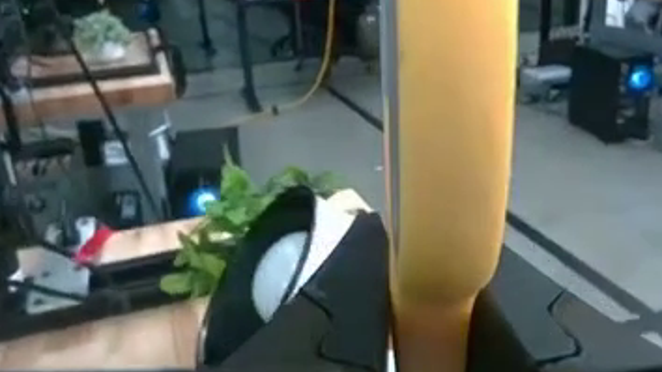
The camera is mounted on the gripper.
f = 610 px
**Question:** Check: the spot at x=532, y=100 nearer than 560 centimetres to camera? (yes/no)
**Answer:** Yes

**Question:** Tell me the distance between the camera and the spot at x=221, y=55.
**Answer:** 514 centimetres

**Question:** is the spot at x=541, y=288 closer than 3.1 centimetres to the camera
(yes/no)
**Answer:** No

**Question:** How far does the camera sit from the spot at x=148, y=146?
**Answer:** 172 centimetres

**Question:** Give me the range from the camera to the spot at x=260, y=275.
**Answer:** 35 centimetres

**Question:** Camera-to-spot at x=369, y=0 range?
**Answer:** 479 centimetres

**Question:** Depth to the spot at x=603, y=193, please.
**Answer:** 269 centimetres

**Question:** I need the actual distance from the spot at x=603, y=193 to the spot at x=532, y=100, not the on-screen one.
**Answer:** 155 centimetres

